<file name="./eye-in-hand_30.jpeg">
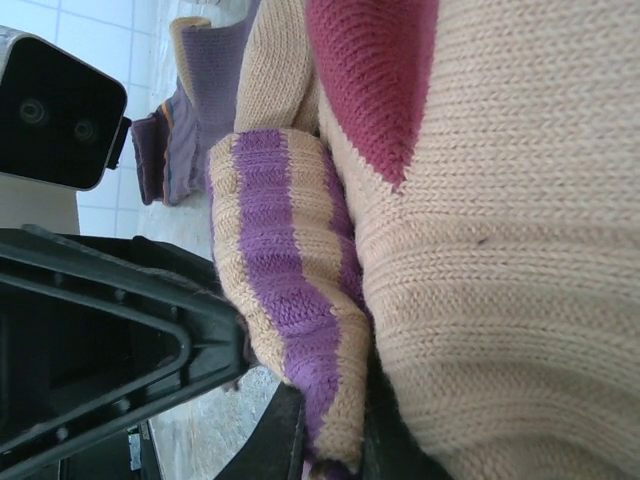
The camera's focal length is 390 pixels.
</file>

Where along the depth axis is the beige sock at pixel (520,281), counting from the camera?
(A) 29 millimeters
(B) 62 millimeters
(B) 62 millimeters
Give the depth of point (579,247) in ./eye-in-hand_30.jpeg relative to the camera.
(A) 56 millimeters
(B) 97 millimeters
(A) 56 millimeters
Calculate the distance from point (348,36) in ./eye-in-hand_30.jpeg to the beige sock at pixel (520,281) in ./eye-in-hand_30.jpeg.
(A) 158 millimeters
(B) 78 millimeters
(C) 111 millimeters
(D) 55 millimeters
(D) 55 millimeters
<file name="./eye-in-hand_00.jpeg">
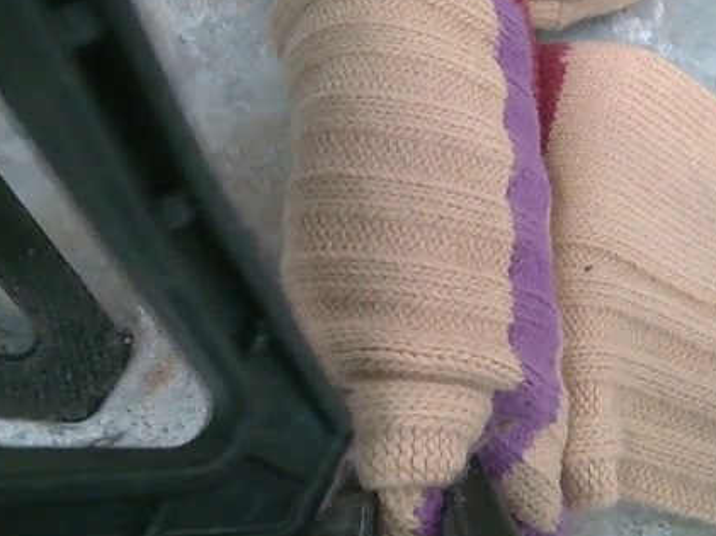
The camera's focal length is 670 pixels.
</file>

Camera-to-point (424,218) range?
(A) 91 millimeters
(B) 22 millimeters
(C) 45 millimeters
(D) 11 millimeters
(A) 91 millimeters
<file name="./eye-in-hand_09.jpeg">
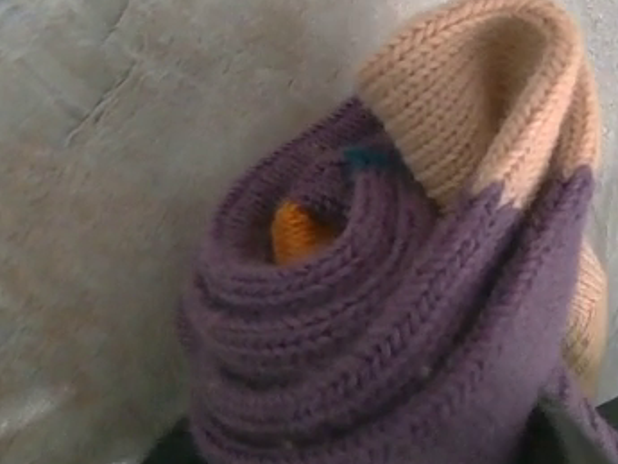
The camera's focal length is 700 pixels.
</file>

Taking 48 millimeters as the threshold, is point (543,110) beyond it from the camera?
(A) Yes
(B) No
(A) Yes
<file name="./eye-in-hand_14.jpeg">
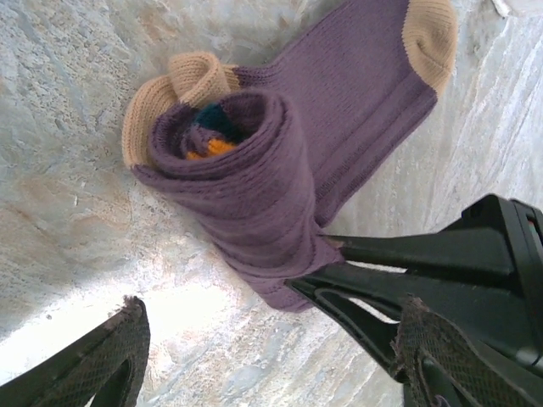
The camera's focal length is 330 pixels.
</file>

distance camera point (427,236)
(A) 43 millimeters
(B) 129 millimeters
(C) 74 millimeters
(B) 129 millimeters
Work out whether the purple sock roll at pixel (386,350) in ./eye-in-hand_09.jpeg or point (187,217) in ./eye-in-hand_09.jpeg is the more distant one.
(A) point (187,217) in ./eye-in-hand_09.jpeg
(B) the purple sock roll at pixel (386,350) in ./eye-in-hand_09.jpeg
(A) point (187,217) in ./eye-in-hand_09.jpeg
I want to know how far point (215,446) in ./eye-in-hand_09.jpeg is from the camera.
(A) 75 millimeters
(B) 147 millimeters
(A) 75 millimeters
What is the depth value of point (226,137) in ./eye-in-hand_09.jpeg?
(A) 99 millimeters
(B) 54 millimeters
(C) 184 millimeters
(A) 99 millimeters
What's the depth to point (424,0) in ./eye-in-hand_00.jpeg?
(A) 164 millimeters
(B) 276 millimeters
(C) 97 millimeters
(C) 97 millimeters
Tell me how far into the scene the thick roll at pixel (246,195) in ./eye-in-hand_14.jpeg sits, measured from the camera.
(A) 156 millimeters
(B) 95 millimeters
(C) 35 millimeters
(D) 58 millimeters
(B) 95 millimeters
